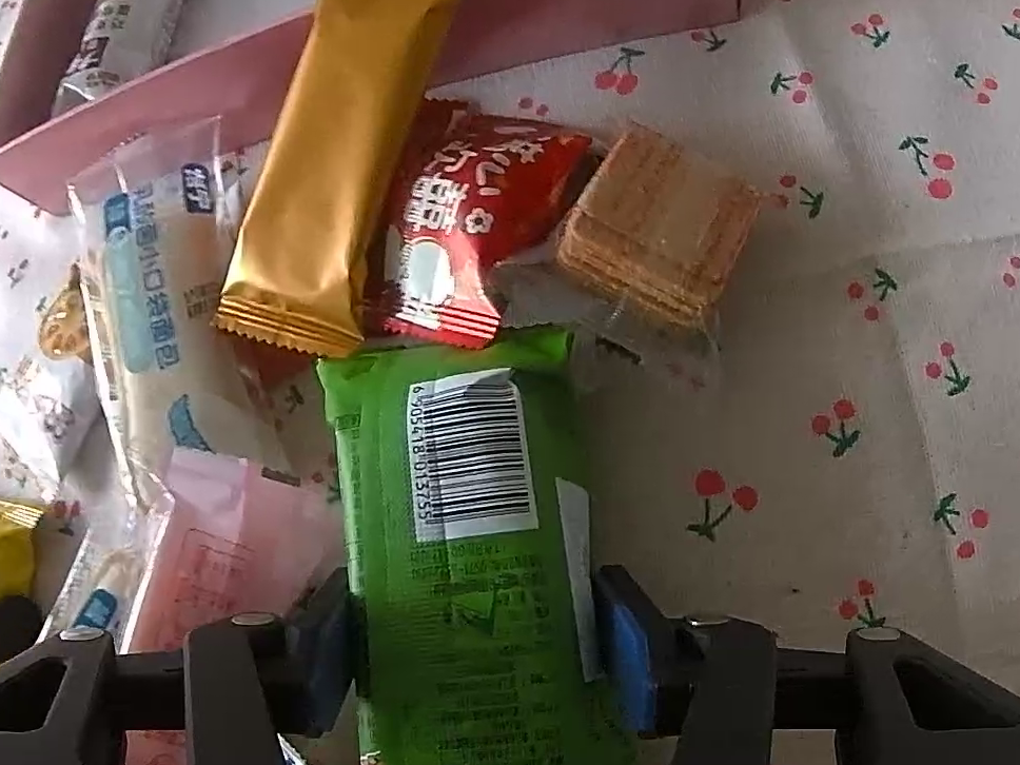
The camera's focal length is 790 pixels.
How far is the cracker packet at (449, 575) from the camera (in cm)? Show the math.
True span ≈ 3.8 cm
Opposite edges: (351, 585), (589, 561)
Apparent span = √((589 − 351)² + (585 − 561)²) = 239 px
Distance from the camera = focal length × true span / apparent span = 790 × 3.8 / 239 = 12.6 cm
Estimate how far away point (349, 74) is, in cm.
17.2
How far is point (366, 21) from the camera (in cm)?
17.0
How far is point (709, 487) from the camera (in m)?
0.163
